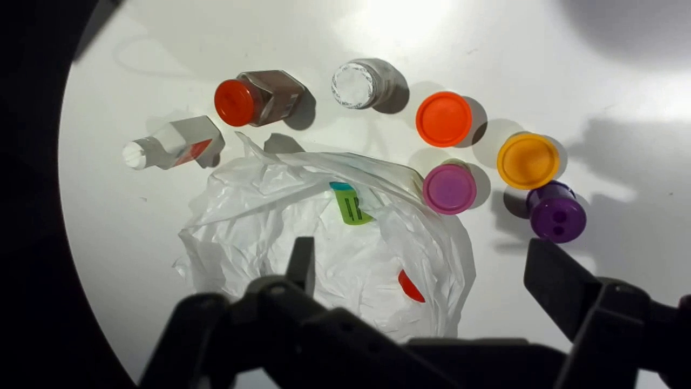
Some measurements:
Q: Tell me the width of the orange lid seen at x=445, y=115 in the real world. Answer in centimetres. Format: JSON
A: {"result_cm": 5.1}
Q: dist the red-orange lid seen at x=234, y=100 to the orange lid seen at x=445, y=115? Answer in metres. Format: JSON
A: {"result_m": 0.198}
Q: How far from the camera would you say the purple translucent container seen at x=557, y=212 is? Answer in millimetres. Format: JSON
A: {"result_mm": 355}
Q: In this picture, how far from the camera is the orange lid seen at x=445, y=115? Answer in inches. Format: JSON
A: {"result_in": 14.6}
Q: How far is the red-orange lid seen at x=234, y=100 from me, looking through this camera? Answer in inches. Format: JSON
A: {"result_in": 14.6}
